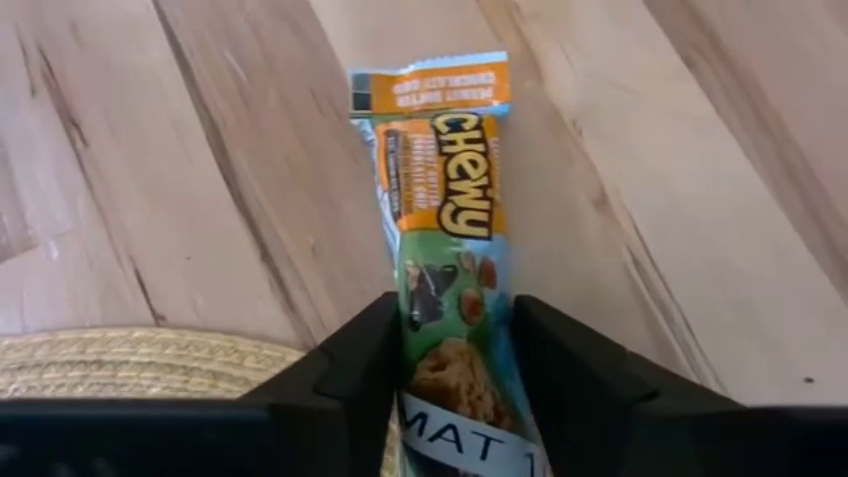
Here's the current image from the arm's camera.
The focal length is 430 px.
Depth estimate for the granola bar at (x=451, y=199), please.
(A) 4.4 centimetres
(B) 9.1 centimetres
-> B
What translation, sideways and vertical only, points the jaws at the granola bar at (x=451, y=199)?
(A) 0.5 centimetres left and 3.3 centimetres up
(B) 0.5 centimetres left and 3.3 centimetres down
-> A
